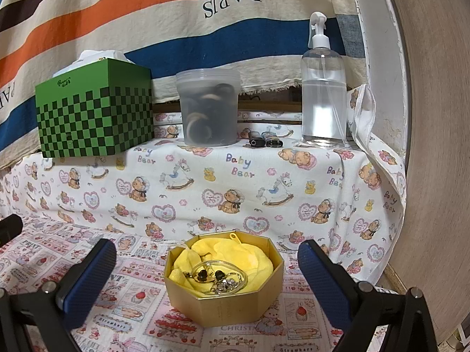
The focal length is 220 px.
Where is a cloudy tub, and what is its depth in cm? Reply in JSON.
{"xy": [209, 110], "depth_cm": 27.1}
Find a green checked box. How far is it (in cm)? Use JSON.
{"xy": [94, 120], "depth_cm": 25.6}
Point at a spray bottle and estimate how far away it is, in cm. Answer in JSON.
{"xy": [323, 92], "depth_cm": 25.6}
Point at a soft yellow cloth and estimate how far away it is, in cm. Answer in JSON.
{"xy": [244, 257], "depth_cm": 23.8}
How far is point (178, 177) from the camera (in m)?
0.288
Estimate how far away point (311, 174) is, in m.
0.247
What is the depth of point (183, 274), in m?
0.204
